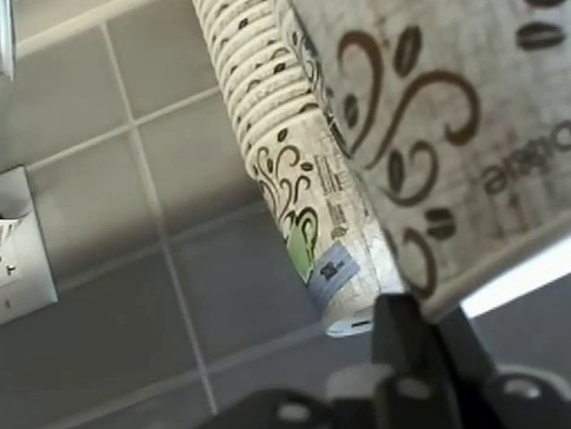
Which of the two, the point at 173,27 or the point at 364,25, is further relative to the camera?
the point at 173,27

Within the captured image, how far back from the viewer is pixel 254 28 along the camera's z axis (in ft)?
1.679

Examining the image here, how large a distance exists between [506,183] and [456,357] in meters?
0.030

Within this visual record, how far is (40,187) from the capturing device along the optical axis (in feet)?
2.260

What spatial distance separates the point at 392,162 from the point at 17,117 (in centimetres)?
63.1

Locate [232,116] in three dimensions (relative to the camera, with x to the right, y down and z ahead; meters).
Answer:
(-0.032, -0.059, 0.522)

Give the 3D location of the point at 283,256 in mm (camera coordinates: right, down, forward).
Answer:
(-2, 30, 622)

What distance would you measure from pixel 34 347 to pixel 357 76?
55.0 cm

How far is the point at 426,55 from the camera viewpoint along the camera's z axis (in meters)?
0.137

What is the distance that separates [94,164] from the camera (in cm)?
68.5

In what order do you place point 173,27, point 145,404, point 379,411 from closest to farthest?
point 379,411 < point 145,404 < point 173,27

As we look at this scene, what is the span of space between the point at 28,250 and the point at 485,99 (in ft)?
1.935

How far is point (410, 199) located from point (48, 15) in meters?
0.657

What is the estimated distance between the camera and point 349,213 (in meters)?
0.458

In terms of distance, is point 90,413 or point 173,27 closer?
point 90,413

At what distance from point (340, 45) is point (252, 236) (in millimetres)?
487

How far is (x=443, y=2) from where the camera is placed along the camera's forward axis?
0.136 metres

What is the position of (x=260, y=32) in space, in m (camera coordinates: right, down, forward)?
(-0.015, -0.106, 0.510)

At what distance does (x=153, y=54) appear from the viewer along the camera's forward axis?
710 mm

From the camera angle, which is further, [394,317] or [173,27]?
[173,27]

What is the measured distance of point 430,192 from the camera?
0.136m

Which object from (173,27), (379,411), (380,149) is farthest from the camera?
(173,27)

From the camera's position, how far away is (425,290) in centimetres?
13.8
